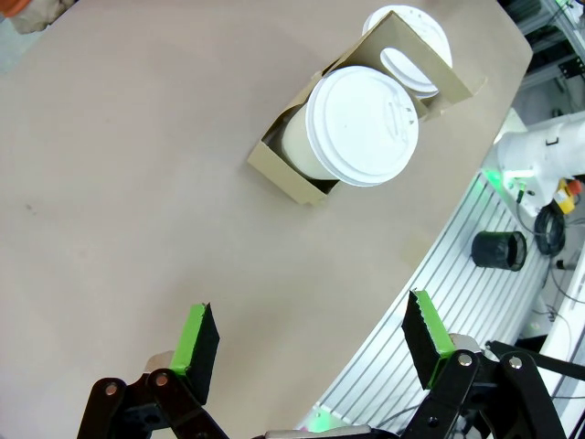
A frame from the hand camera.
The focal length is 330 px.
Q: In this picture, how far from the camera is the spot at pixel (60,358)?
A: 0.308 m
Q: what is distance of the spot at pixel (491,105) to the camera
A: 0.496 m
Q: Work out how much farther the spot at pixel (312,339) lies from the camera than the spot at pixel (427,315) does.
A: 0.282 m
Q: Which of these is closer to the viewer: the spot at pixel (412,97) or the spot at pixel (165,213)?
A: the spot at pixel (412,97)
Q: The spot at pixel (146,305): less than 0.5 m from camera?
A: yes
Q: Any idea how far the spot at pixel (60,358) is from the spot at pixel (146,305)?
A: 0.139 m
